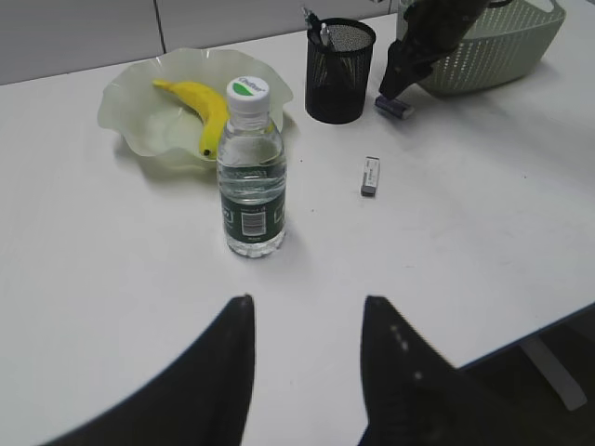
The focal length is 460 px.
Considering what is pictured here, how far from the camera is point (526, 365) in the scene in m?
1.23

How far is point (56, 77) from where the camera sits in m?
0.63

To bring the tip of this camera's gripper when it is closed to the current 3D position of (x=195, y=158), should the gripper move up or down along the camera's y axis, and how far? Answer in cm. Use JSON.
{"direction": "up", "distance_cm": 8.4}

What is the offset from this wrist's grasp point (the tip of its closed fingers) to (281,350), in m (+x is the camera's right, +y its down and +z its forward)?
(-0.017, 0.083, 0.252)

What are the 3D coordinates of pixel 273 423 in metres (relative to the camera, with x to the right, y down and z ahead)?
(-0.018, 0.158, 0.335)

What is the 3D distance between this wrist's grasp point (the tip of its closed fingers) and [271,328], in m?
0.28

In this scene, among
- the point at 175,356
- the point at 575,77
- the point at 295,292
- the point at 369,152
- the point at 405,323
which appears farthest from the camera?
the point at 575,77

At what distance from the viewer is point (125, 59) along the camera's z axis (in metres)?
0.67

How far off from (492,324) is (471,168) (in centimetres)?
20.1

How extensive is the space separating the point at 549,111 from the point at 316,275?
414mm

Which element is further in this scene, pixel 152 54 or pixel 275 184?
pixel 152 54

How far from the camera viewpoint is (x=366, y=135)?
568 mm

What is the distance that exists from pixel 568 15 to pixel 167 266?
813 mm

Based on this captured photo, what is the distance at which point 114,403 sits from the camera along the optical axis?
0.34 metres

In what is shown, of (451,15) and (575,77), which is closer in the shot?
(451,15)

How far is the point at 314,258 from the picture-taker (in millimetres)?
436

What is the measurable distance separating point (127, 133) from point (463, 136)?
0.40 metres

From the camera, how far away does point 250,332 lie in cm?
10.7

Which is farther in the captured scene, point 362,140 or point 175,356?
point 362,140

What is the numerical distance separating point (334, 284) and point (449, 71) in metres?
0.34

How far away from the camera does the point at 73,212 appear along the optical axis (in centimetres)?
46.8

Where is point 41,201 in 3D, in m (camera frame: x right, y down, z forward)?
(-0.266, -0.004, 0.477)

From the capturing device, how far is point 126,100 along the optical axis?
54.4 centimetres

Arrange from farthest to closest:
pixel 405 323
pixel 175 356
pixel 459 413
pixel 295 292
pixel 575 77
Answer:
pixel 575 77, pixel 295 292, pixel 175 356, pixel 405 323, pixel 459 413

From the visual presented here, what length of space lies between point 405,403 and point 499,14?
760mm

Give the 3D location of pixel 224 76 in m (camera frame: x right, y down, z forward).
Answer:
(-0.095, -0.166, 0.592)

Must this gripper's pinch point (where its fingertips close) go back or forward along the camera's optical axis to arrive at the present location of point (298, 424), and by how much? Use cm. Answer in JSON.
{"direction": "forward", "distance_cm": 21.5}
